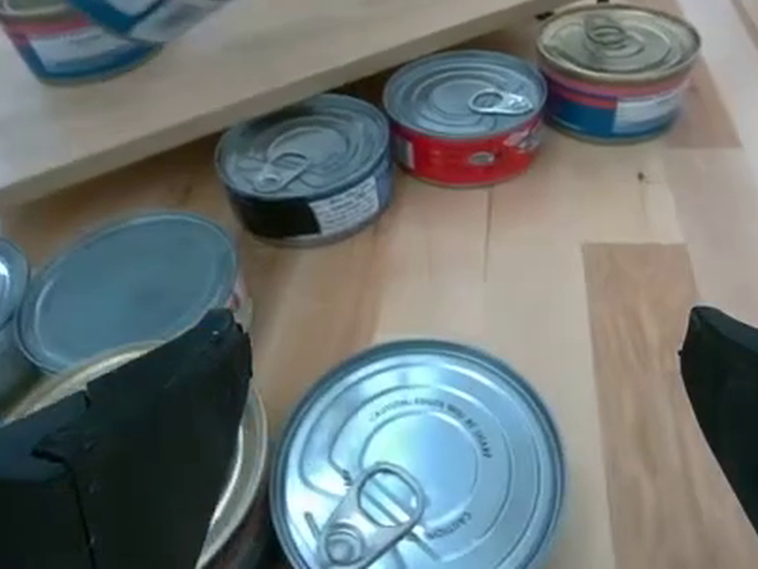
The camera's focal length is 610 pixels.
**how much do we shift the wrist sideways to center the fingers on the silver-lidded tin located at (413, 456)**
0.9 cm left

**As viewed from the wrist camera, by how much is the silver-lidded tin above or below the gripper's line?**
6.8 cm down

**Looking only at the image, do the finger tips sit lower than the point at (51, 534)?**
no

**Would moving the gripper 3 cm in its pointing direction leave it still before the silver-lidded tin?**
yes

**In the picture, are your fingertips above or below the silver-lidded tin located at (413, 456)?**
above

